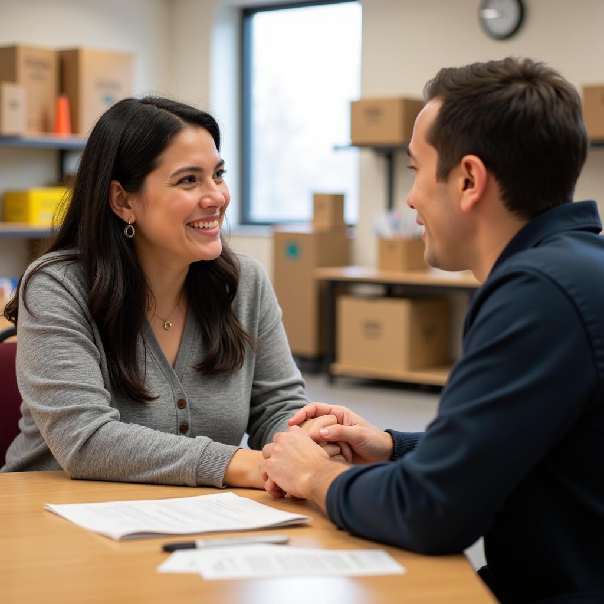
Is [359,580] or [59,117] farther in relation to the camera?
[59,117]

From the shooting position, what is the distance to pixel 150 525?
3.93ft

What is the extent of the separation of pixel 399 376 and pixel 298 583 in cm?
434

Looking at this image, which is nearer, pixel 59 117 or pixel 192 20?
pixel 59 117

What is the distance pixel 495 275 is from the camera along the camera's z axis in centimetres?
109

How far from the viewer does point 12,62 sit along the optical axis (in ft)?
17.9

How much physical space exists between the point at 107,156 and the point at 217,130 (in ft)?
0.83

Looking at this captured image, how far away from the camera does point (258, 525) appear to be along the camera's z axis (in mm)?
1207

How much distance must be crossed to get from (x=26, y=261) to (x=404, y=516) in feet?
4.30

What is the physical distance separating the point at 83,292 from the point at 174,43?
5.72 m

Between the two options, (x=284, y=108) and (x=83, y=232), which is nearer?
(x=83, y=232)

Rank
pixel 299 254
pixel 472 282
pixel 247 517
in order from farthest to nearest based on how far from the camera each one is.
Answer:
pixel 299 254
pixel 472 282
pixel 247 517

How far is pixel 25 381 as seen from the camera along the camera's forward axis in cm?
158

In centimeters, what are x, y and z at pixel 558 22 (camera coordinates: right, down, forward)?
(150, -163, 526)

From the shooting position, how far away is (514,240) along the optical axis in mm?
1161

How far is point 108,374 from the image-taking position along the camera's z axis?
1.67 metres

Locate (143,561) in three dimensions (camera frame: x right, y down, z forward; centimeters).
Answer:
(-19, 31, 108)

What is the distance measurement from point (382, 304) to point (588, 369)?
4.40 meters

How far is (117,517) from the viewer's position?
1.24 m

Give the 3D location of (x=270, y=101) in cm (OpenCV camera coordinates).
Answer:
(-24, -155, 697)

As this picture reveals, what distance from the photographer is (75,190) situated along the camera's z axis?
183 centimetres

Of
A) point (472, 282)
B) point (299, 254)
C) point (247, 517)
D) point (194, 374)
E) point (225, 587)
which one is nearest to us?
point (225, 587)

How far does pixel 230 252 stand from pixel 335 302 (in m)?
3.86
